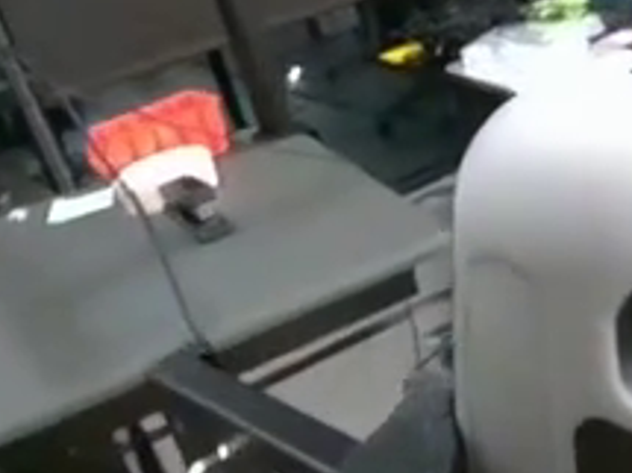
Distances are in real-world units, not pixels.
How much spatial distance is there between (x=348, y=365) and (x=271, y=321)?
1.96 metres

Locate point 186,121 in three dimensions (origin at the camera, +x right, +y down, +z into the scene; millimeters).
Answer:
(-160, -148, 1292)

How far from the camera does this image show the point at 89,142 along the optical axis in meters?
1.33

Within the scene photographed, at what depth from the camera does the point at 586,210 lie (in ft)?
0.24

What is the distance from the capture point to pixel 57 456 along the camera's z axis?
0.85m

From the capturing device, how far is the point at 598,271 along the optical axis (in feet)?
0.24

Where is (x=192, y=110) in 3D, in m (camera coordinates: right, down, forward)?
(-0.154, -0.165, 1.305)

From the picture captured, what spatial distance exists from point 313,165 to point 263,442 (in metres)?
0.95

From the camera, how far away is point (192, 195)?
1.10 metres

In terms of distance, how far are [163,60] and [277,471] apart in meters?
3.12

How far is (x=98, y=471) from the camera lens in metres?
0.86

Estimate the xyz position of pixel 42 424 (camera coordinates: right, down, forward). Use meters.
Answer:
(-0.213, 0.152, 0.815)

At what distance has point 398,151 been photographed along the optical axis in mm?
3557

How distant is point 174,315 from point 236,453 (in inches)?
26.70

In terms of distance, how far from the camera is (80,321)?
3.153 feet

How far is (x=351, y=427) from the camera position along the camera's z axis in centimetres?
247.9
